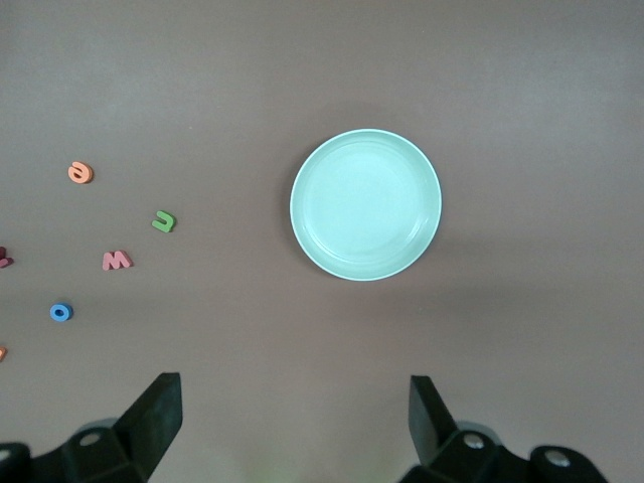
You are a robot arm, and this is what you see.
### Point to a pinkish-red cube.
I can't answer that: there isn't a pinkish-red cube in the photo.

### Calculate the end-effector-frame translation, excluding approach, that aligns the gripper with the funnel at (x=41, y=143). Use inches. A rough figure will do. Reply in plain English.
I can't see the funnel here.

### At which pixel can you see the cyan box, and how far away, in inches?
I don't see any cyan box in this image.

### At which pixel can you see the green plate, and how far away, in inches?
(x=365, y=204), 21 in

